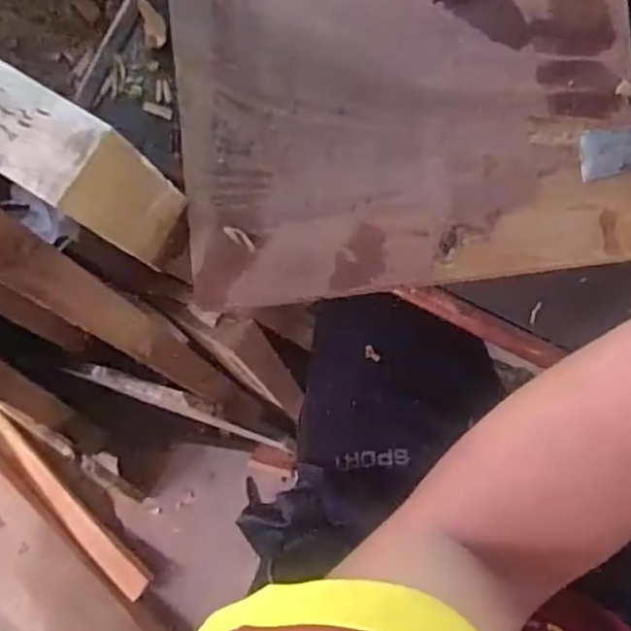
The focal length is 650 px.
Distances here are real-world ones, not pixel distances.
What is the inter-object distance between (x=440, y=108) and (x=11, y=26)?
4.069 feet

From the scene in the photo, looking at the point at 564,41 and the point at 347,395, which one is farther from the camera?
the point at 347,395

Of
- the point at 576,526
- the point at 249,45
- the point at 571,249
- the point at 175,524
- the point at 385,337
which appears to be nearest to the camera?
the point at 576,526

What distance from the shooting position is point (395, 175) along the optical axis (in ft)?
1.010

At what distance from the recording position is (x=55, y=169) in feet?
0.843

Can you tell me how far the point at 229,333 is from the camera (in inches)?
23.34

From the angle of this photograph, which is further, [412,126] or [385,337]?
[385,337]

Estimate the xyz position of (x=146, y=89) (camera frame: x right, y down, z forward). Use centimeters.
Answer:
(-9.2, -12.6, 36.8)

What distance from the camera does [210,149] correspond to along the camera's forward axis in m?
0.330

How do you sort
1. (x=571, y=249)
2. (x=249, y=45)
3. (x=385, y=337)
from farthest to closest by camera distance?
1. (x=385, y=337)
2. (x=249, y=45)
3. (x=571, y=249)

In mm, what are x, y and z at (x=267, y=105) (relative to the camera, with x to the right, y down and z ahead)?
(-23, -105, 322)

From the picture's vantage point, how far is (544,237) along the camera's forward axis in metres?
0.291

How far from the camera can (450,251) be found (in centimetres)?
30.1

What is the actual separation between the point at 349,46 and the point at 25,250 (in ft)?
0.785

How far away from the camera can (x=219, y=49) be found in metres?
0.331

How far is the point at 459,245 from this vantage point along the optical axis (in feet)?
0.984

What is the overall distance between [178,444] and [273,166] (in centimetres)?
83.6

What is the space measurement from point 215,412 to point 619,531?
0.625 m

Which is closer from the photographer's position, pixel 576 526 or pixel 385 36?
pixel 576 526

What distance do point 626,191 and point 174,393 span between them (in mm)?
673

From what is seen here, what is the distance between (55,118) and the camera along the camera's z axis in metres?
0.259

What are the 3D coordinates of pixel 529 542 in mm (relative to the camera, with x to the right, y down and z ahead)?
(88, 91, 262)

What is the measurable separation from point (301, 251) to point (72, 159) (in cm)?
10.9
